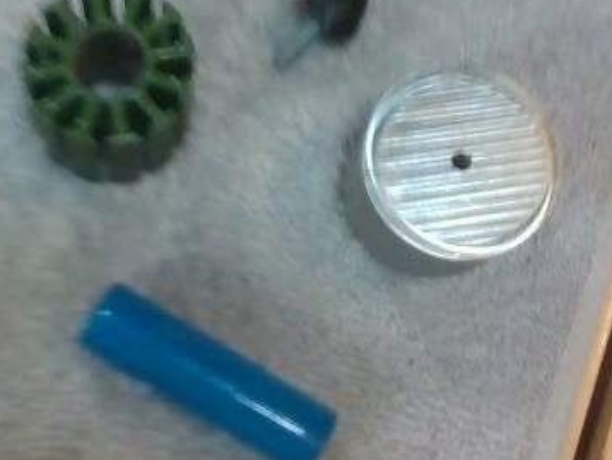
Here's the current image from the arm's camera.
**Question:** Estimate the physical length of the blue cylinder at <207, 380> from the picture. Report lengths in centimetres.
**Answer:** 6.1 cm

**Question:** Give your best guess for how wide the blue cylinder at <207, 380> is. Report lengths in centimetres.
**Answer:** 1.7 cm

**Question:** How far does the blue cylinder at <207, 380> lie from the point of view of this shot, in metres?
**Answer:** 0.235 m

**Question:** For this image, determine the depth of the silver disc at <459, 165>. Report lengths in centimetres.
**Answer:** 24.3 cm

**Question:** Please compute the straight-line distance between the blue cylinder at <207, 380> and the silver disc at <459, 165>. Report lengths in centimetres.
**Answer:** 7.7 cm

